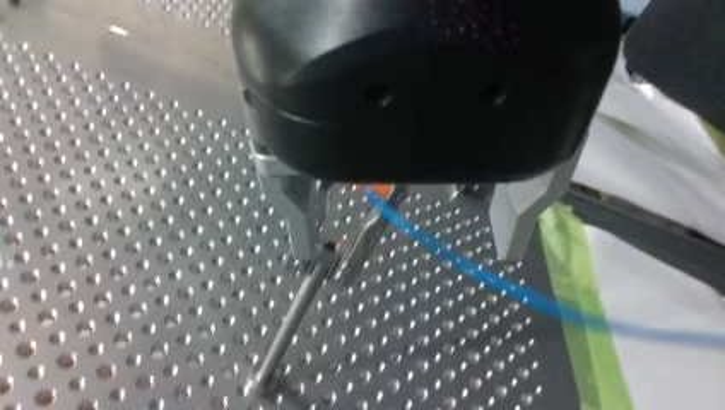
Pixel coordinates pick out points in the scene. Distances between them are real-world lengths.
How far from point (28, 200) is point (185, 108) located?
0.485 feet

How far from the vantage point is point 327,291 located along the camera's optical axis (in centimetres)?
35.9

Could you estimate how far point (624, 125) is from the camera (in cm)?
76.5

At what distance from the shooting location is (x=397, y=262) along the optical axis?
40.4cm

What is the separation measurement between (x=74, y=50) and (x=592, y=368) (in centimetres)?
48.9

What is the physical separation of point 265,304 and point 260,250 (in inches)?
1.70

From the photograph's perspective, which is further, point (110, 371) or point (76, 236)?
point (76, 236)

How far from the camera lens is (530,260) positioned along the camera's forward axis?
1.539 feet

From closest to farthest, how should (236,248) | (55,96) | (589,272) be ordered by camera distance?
(236,248) → (55,96) → (589,272)

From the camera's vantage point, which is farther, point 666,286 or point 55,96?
point 666,286

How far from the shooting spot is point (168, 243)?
33.8cm

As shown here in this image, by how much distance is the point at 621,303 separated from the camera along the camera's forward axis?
0.476 metres

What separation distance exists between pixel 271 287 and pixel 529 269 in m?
0.237

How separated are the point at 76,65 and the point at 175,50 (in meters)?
0.090

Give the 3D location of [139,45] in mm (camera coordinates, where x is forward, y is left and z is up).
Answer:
(462, 203, 156)

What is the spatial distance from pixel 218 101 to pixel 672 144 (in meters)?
0.682

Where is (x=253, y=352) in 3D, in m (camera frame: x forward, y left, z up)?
(0.310, 0.068, -0.078)

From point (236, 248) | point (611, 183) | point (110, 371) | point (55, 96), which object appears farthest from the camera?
point (611, 183)

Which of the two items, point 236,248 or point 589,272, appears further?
point 589,272

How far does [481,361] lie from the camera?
371 millimetres

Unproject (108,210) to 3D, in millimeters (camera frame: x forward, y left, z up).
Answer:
(338, 168, 7)

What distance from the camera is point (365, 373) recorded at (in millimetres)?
328

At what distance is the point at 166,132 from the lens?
0.404 meters
